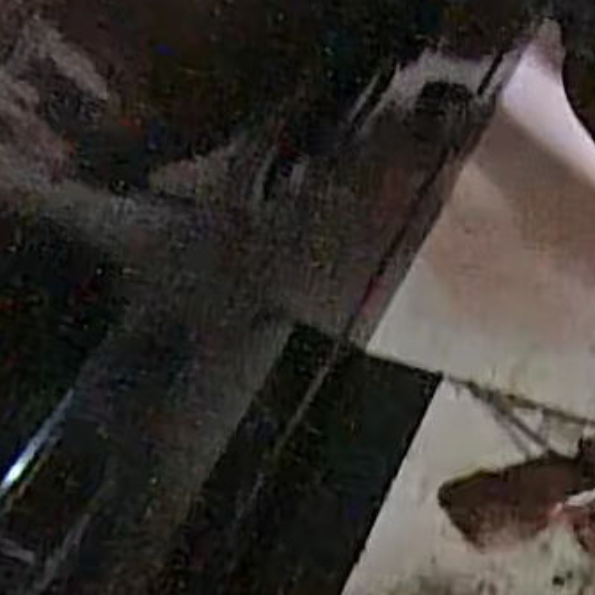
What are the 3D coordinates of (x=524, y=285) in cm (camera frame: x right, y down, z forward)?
(19.4, -1.0, 88.8)

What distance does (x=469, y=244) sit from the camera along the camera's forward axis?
91.3cm

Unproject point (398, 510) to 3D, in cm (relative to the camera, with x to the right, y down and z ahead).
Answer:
(7.7, 15.8, 80.8)

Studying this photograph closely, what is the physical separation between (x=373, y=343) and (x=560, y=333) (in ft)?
0.510

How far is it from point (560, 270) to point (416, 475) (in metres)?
0.216

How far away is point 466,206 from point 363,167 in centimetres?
10.5

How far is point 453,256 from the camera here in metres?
0.910

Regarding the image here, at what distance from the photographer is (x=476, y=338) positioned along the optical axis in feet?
2.847

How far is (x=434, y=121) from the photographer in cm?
92.9

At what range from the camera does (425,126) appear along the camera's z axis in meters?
0.935

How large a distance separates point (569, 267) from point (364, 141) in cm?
21.6

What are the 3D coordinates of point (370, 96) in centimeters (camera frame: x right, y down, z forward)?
(6.4, -17.9, 92.7)

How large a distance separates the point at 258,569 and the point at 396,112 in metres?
0.398

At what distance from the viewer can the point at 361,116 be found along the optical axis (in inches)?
36.68

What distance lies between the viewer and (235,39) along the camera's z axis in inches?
34.96

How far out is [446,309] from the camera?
2.918 feet

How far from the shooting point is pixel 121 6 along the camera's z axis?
34.02 inches

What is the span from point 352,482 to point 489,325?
0.172 metres
